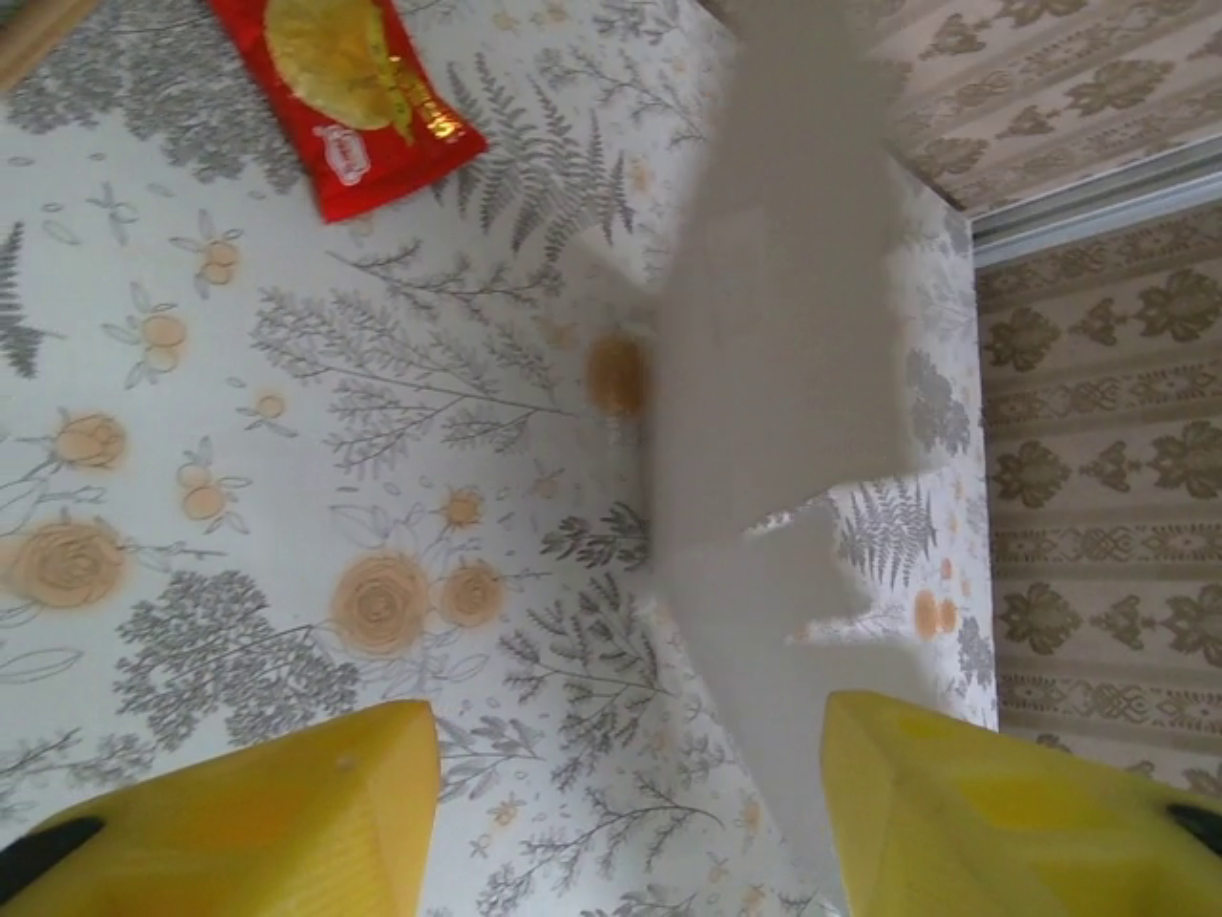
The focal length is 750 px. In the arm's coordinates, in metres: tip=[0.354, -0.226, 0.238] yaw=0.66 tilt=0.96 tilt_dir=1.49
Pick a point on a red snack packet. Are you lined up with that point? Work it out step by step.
Red snack packet: pixel (337, 67)
Spot straight below the gripper: (182, 658)
Gap right in the picture: about 0.028 m
Gap up in the picture: about 0.227 m
Picture right, in the arm's axes = (cos(yaw), sin(yaw)) = (cos(0.66), sin(0.66)) = (0.790, 0.613)
Picture up, in the arm's axes = (-sin(yaw), cos(yaw)) = (-0.613, 0.790)
Move = gap right * picture right + gap up * picture up = 0.028 * (0.790, 0.613) + 0.227 * (-0.613, 0.790) = (-0.117, 0.196) m
Goal = tip + move = (0.354, -0.226) + (-0.117, 0.196) = (0.237, -0.030) m
Length of the move = sqrt((-0.117)^2 + 0.196^2) = 0.228 m
Lined up (within 0.02 m)? 0.228 >= 0.02, so no
